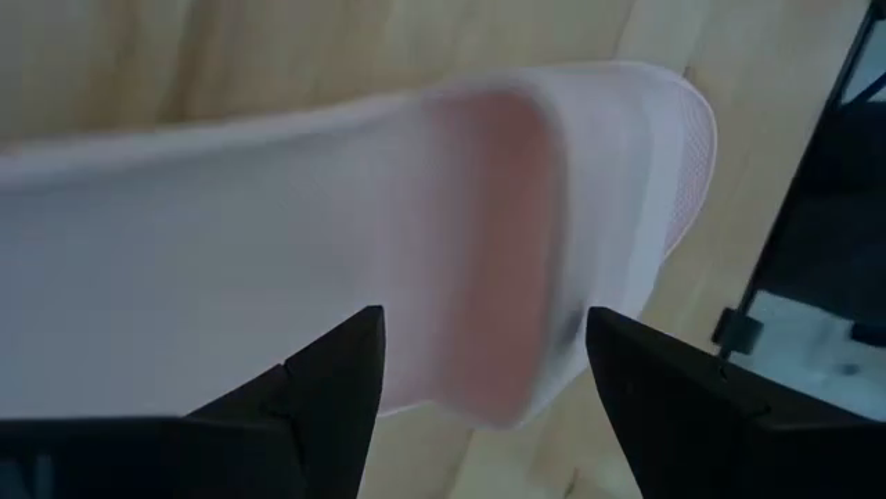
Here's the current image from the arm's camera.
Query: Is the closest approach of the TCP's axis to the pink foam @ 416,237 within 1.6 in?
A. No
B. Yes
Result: B. Yes
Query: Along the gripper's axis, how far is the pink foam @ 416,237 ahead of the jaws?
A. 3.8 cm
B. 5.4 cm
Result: A. 3.8 cm
